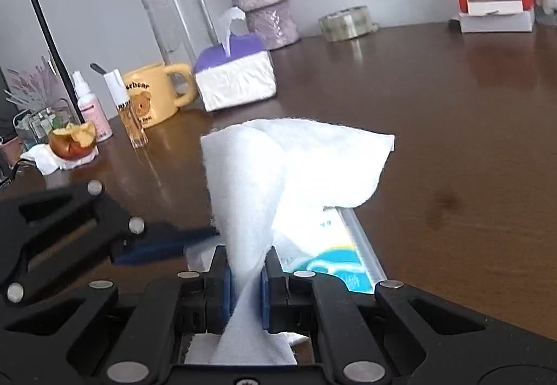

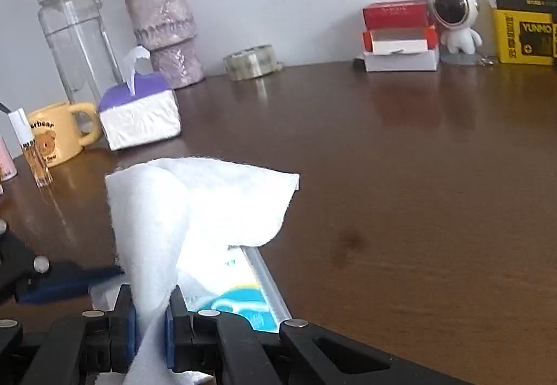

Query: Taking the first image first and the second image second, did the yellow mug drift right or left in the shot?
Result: Left
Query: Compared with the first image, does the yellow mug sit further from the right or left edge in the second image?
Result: Right
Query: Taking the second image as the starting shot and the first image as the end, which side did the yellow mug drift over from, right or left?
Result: Left
